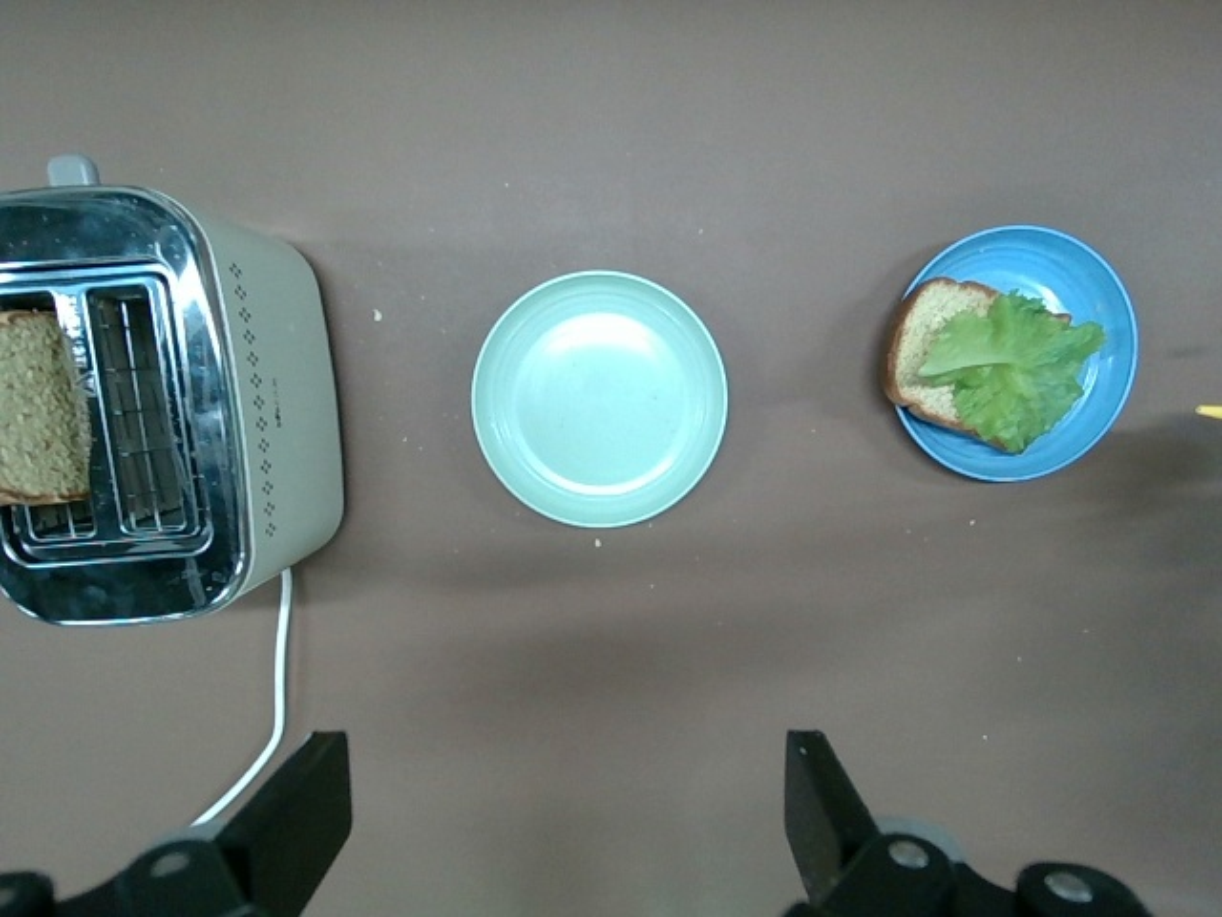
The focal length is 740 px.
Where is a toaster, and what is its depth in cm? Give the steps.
Pixel: (188, 314)
Edge pixels: (171, 199), (171, 618)
Span in pixels = 618 − 199 = 419 px
Real span ≈ 23.8 cm
Depth = focal length × real span / span in pixels = 740 × 23.8 / 419 = 42.0 cm
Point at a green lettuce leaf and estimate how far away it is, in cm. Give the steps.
Pixel: (1012, 362)
Edge pixels: (975, 428), (1042, 303)
Span in pixels = √((1042 − 975)² + (428 − 303)²) = 142 px
Real span ≈ 10.3 cm
Depth = focal length × real span / span in pixels = 740 × 10.3 / 142 = 53.7 cm
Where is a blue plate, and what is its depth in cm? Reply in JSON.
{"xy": [1041, 262], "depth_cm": 57.7}
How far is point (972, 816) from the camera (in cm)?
64.9
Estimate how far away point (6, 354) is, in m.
0.391
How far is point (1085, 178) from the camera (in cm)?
57.6
